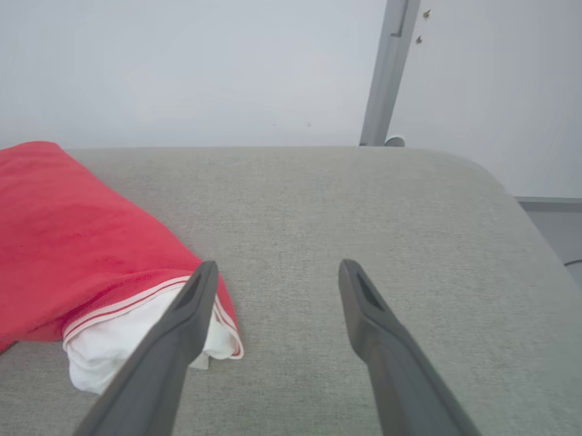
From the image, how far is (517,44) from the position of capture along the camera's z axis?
0.51 m

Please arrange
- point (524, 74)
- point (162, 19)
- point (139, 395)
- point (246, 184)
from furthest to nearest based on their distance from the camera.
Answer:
point (524, 74)
point (162, 19)
point (246, 184)
point (139, 395)

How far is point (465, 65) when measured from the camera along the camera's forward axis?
0.53 m

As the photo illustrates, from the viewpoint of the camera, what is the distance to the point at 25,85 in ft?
1.55

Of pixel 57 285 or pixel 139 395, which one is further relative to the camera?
pixel 57 285

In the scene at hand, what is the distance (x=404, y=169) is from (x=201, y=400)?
33.7 centimetres

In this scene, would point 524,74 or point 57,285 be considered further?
point 524,74

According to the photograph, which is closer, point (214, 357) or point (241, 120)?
point (214, 357)

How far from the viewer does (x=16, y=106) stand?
0.49m

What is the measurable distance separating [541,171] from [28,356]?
0.93 metres

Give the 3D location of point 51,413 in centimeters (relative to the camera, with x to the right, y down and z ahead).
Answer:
(-16.1, 13.2, 18.6)

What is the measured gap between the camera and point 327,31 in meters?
0.47

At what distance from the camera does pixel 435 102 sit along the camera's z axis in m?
0.58

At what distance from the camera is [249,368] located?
0.688ft

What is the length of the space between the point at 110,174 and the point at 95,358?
247 mm

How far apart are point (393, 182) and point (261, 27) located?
0.32 metres

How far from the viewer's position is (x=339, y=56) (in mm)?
496

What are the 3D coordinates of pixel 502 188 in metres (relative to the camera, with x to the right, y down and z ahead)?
(0.261, -0.036, 0.383)

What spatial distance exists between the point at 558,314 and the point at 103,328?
354 mm

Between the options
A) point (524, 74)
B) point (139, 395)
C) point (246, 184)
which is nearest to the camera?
point (139, 395)

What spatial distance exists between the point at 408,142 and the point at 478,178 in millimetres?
267

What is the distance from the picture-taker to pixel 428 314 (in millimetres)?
246

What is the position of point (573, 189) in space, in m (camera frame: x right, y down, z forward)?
(0.675, -0.069, 0.734)
